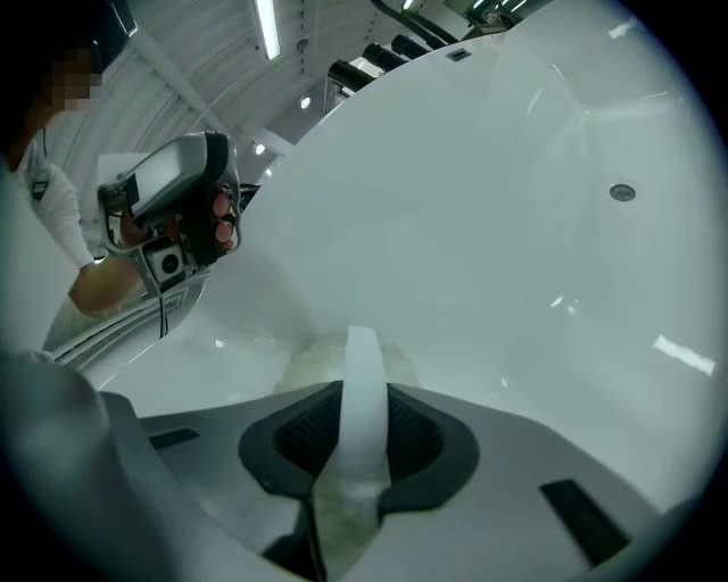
how much farther the spot at (207, 251) is than the spot at (222, 175) ... 4.5 cm.
the spot at (230, 230) z-depth ... 11.9 cm.
line length the spot at (222, 175) to the spot at (207, 251) ... 8.0 cm.
